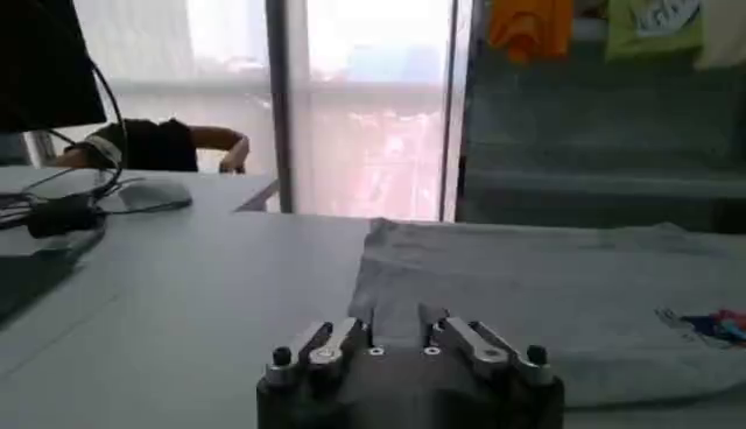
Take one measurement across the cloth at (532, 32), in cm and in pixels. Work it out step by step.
True size ≈ 18.0 cm
Edge pixels: (488, 32), (570, 32)
Size in the image = 570 - 488 = 82 px
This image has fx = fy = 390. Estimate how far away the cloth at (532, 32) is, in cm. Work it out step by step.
Depth = focal length · true size / size in the image = 390 · 18.0 / 82 = 85.6 cm
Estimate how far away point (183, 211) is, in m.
0.54
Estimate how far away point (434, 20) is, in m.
1.41
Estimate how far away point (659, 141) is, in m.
1.27
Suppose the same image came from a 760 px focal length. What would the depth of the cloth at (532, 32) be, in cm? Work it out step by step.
Depth = focal length · true size / size in the image = 760 · 18.0 / 82 = 166.8 cm
